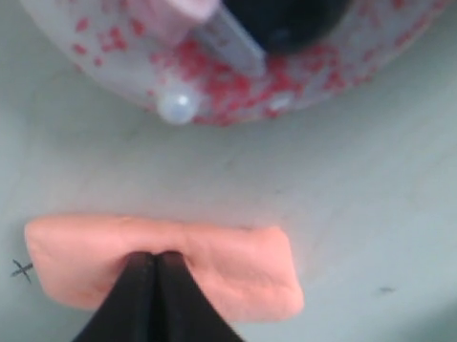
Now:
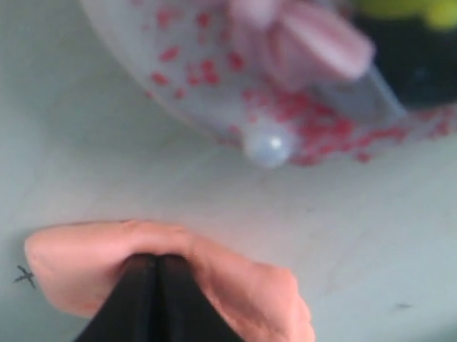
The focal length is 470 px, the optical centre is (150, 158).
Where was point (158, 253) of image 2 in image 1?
moved
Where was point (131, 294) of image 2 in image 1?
on the gripper
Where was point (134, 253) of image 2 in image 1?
moved
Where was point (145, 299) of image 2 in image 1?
on the gripper
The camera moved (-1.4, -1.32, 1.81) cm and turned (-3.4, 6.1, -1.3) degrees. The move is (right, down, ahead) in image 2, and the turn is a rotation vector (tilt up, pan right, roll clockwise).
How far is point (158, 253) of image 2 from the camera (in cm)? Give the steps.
Same point in image 1: it moved, so can't triangulate
Estimated depth: about 11.1 cm
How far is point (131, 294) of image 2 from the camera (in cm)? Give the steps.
Same point in image 1: it moves with the camera, so can't triangulate
Estimated depth: about 9.3 cm
